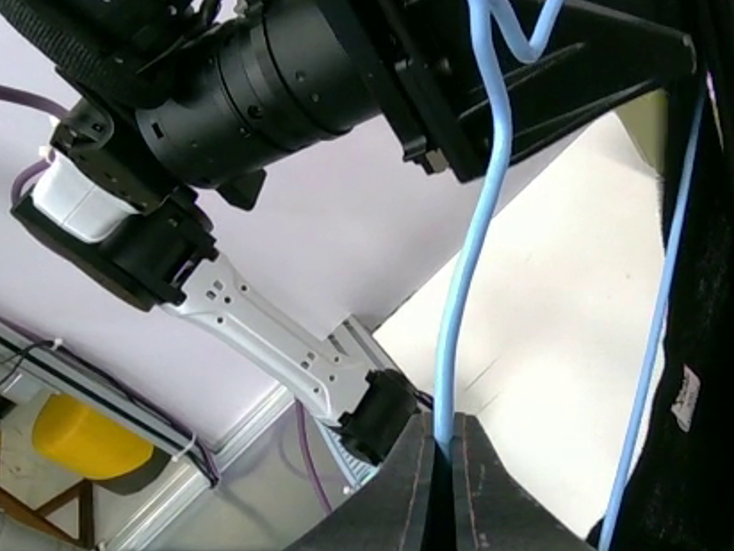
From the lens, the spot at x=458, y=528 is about 3.3 inches away.
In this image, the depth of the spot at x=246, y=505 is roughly 35.7 inches.
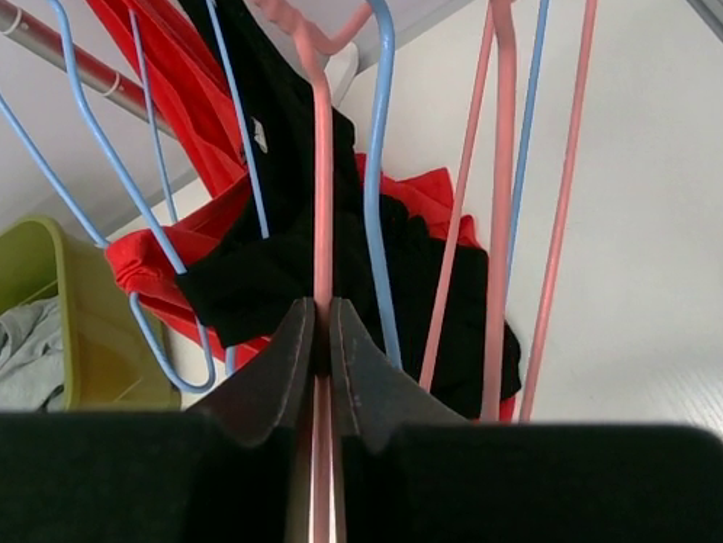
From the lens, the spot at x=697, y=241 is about 18.1 inches away.
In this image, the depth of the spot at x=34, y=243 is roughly 24.5 inches.
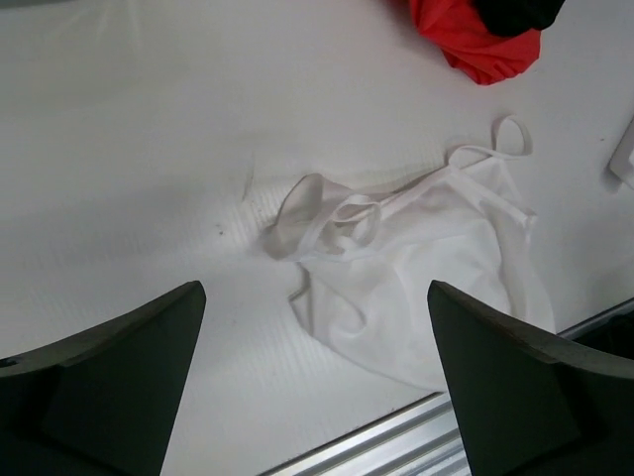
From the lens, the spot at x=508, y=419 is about 3.5 inches away.
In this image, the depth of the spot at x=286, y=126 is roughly 12.7 inches.
